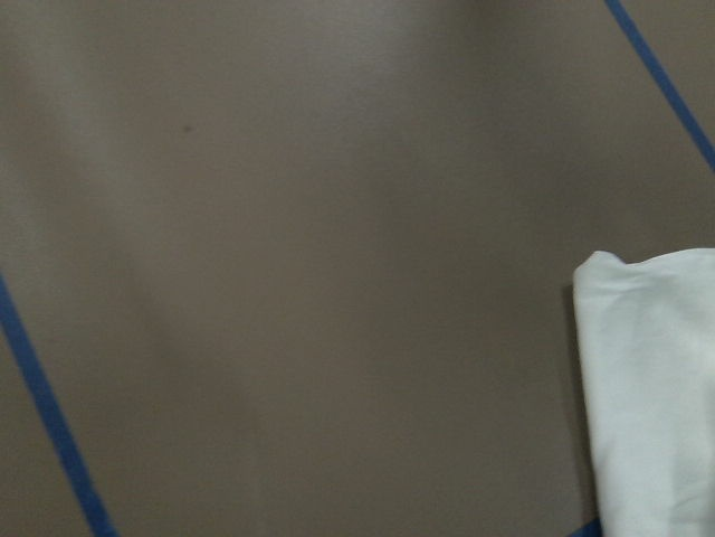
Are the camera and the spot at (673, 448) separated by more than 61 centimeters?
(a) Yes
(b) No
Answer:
(b) No
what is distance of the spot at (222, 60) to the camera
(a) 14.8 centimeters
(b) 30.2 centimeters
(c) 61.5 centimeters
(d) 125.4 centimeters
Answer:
(b) 30.2 centimeters
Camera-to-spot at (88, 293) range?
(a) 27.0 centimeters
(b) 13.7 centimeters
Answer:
(a) 27.0 centimeters
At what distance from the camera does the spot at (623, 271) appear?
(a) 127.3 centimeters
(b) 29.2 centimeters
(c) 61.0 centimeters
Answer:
(b) 29.2 centimeters
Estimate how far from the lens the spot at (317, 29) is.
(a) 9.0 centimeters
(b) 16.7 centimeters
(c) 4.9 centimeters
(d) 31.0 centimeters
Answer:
(d) 31.0 centimeters
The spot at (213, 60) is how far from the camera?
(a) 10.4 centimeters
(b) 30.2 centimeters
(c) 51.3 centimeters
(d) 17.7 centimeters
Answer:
(b) 30.2 centimeters
